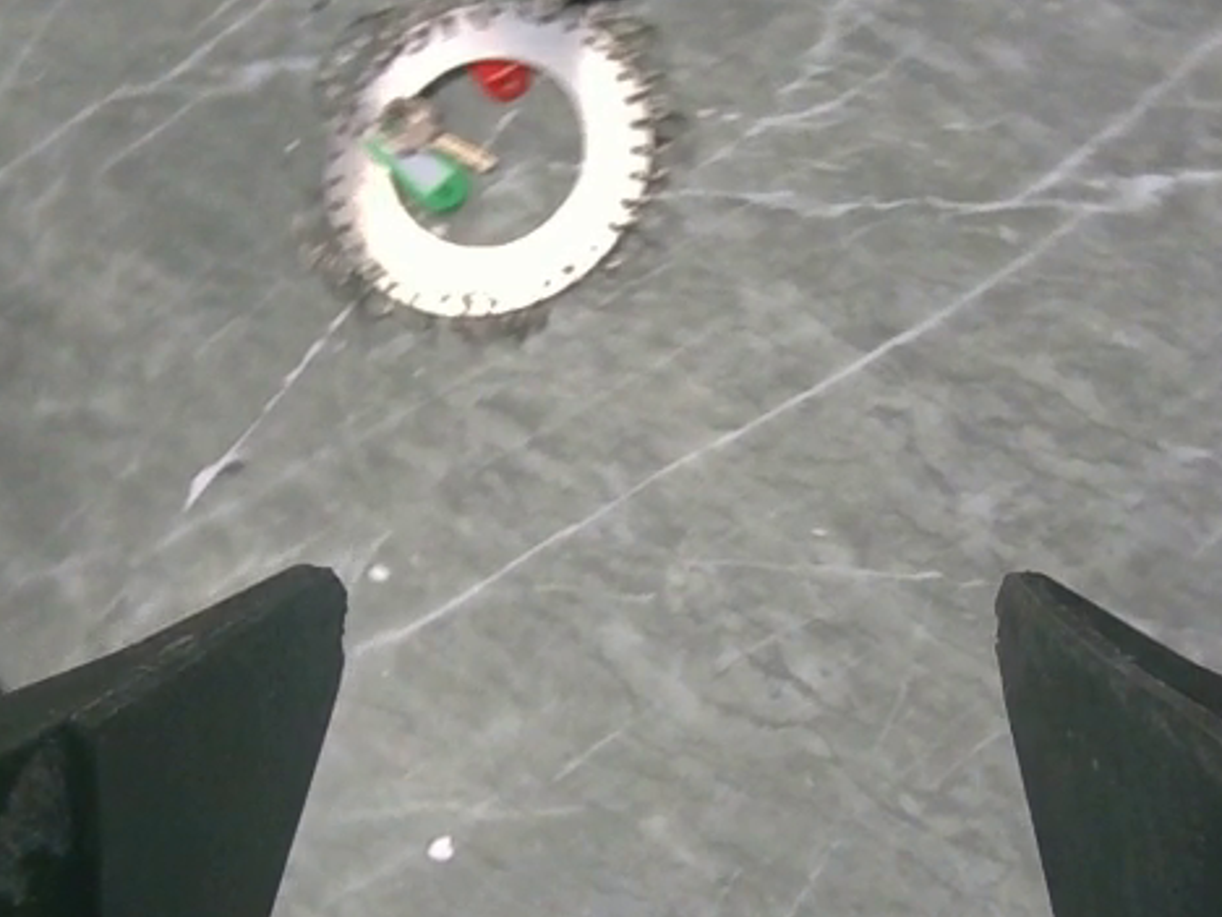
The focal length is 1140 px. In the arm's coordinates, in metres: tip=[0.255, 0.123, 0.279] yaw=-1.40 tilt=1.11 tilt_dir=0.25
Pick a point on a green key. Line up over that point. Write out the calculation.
Green key: pixel (429, 176)
Going straight down, the gripper lands at: (808, 678)
Error right in the picture ≈ -0.154 m
Error up in the picture ≈ 0.205 m
Picture right, in the arm's axes = (cos(yaw), sin(yaw)) = (cos(-1.40), sin(-1.40)) = (0.170, -0.985)
Picture up, in the arm's axes = (-sin(yaw), cos(yaw)) = (0.985, 0.170)
Move = error right × picture right + error up × picture up = -0.154 × (0.170, -0.985) + 0.205 × (0.985, 0.170) = (0.176, 0.187) m
Goal = tip + move = (0.255, 0.123) + (0.176, 0.187) = (0.431, 0.310) m
Distance to move = √(0.176² + 0.187²) = 0.257 m
Lined up to begin with (within 0.02 m)? 0.257 ≥ 0.02, so no
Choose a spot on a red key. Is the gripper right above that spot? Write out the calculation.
Red key: pixel (505, 79)
Going straight down, the gripper lands at: (808, 678)
Error right in the picture ≈ -0.124 m
Error up in the picture ≈ 0.250 m
Picture right, in the arm's axes = (cos(yaw), sin(yaw)) = (cos(-1.40), sin(-1.40)) = (0.170, -0.985)
Picture up, in the arm's axes = (-sin(yaw), cos(yaw)) = (0.985, 0.170)
Move = error right × picture right + error up × picture up = -0.124 × (0.170, -0.985) + 0.250 × (0.985, 0.170) = (0.225, 0.165) m
Goal = tip + move = (0.255, 0.123) + (0.225, 0.165) = (0.480, 0.288) m
Distance to move = √(0.225² + 0.165²) = 0.279 m
Lined up (within 0.02 m)? 0.279 ≥ 0.02, so no
